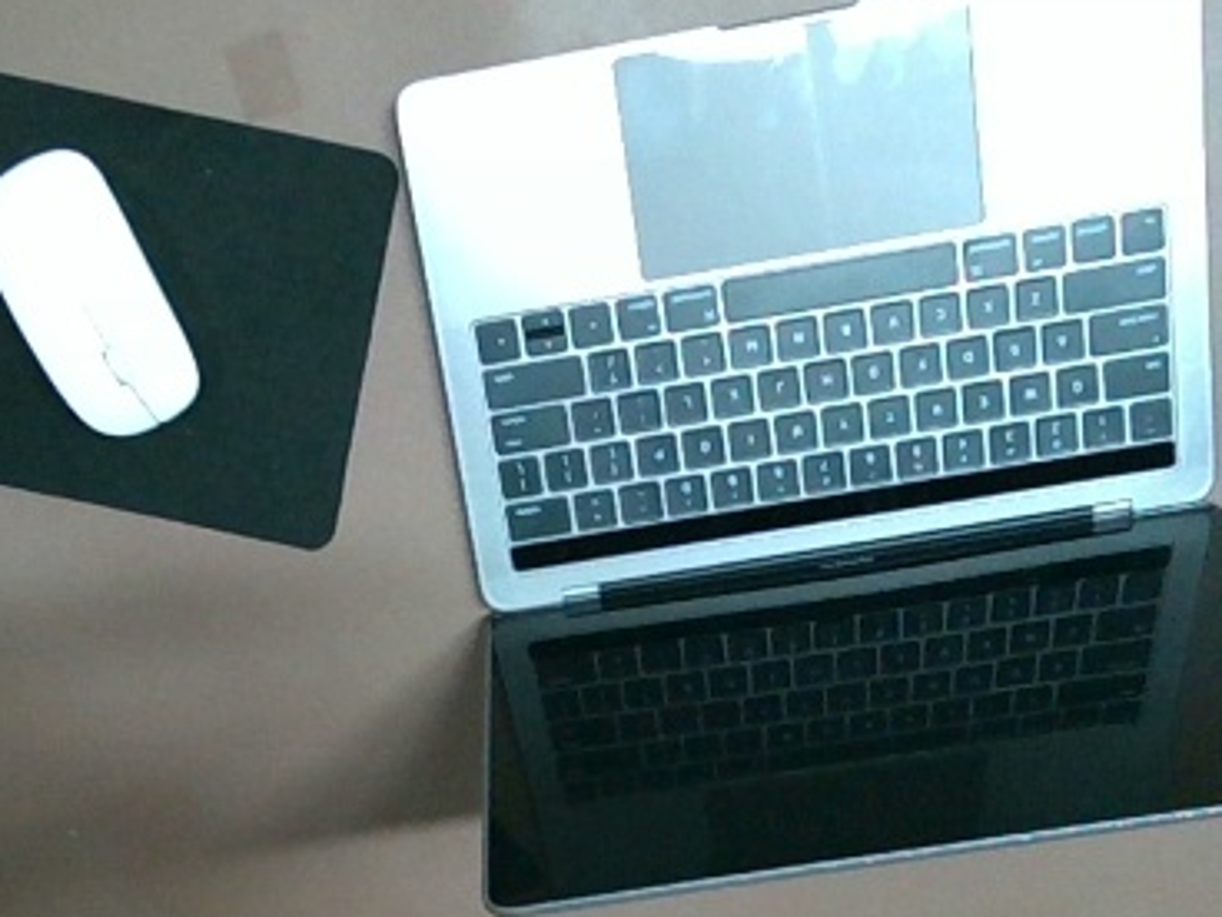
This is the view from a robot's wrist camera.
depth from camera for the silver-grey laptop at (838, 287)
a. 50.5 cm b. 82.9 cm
a
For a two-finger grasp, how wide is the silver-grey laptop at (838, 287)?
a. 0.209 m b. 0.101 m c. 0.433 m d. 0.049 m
a
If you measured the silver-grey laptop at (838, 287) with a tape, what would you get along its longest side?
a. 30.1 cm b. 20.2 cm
a
